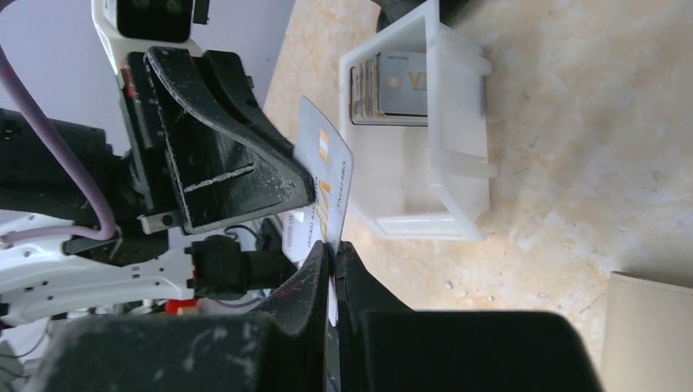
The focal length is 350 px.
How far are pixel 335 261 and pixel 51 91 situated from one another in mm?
663

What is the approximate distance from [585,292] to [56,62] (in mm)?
731

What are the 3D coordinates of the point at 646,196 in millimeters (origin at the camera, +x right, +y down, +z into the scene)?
(186, -1, 217)

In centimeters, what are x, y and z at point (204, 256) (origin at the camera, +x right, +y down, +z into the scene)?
(-19.7, 8.0, 48.9)

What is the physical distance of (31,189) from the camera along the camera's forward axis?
8.34 inches

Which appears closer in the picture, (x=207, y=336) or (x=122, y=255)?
(x=207, y=336)

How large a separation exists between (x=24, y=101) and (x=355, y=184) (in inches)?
9.37

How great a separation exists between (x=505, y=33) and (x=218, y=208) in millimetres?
271

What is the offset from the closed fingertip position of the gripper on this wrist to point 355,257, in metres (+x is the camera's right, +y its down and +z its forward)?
(0.007, 0.000, -0.028)

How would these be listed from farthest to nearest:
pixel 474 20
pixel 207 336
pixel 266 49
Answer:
pixel 266 49 → pixel 474 20 → pixel 207 336

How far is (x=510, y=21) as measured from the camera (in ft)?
0.959

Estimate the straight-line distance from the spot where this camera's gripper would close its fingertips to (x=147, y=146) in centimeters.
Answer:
11.4

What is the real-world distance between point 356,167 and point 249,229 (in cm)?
39.7

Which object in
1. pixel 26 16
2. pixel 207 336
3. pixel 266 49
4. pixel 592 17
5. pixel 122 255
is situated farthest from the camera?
pixel 266 49

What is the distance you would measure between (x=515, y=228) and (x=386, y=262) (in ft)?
0.507

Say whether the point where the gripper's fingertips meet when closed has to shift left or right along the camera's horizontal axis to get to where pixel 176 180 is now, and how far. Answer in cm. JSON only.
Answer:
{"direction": "left", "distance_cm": 8.6}

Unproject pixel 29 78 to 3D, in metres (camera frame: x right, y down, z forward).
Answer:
(-0.484, -0.182, 0.532)

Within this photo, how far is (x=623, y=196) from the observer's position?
0.740 ft

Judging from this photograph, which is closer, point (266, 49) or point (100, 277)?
point (100, 277)

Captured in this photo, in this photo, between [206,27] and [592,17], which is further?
[206,27]

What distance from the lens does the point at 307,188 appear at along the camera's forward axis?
0.145 m

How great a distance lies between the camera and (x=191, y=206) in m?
0.183

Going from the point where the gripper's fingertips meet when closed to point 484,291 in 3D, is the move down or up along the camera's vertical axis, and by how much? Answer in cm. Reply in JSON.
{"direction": "down", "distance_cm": 5.9}

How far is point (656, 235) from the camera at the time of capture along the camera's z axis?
21.2 cm

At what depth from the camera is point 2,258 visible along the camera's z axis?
12.18 inches

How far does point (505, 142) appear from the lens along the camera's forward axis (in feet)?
0.955

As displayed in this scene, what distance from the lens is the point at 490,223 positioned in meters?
0.298
